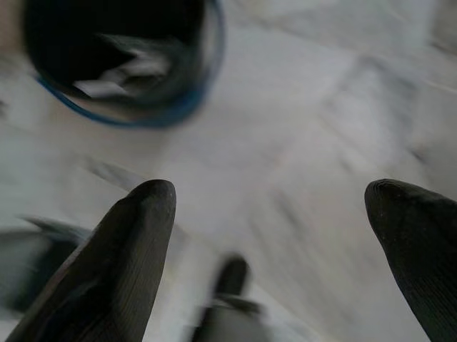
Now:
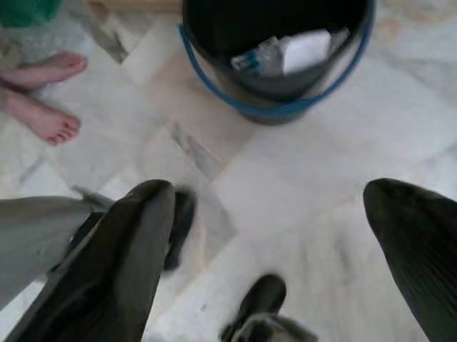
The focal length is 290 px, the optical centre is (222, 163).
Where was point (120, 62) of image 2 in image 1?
[3, 116]
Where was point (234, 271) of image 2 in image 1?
[200, 272]
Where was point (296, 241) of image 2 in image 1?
[244, 220]
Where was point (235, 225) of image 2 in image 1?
[183, 230]
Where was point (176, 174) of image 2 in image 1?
[107, 205]
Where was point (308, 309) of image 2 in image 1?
[279, 275]
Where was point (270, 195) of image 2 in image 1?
[204, 189]
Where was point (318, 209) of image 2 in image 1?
[252, 183]
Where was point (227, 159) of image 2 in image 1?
[151, 171]
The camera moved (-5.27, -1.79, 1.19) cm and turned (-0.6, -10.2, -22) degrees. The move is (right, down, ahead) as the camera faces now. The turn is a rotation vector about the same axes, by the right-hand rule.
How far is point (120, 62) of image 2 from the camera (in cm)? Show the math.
Same point in image 1: (3, 116)
Lens distortion: small
Corrected for the turn = (3, 116) rotated by (0.6, 10.2, 22) degrees = (103, 56)
Shift in x = 103 - 120 = -17 px
Pixels from centre = 103 - 222 = -119 px
Depth = (focal length · move right - pixels from centre · move ahead) / shift = (290 · (-5.27) - (-119) · 1.19) / (-17) = (-1528.3 - (-141.61)) / (-17) = -1386.69 / (-17) = 81.6 cm
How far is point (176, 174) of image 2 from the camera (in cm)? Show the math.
Same point in image 1: (107, 205)
Lens distortion: small
Corrected for the turn = (107, 205) rotated by (0.6, 10.2, 22) degrees = (156, 166)
Shift in x = 156 - 176 = -20 px
Pixels from centre = 156 - 222 = -66 px
Depth = (focal length · move right - pixels from centre · move ahead) / shift = (290 · (-5.27) - (-66) · 1.19) / (-20) = (-1528.3 - (-78.54)) / (-20) = -1449.76 / (-20) = 72.5 cm
